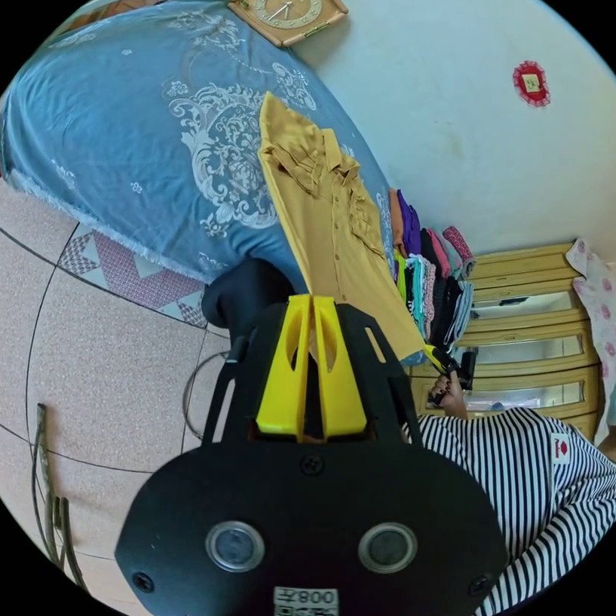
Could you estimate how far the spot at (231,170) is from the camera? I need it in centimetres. 26.8 centimetres.
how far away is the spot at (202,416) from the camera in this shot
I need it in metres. I'd estimate 0.659 metres.
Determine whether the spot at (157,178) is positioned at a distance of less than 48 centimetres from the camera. Yes
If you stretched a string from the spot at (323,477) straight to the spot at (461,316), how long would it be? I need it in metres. Straight line: 1.132 metres.
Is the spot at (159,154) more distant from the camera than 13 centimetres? Yes
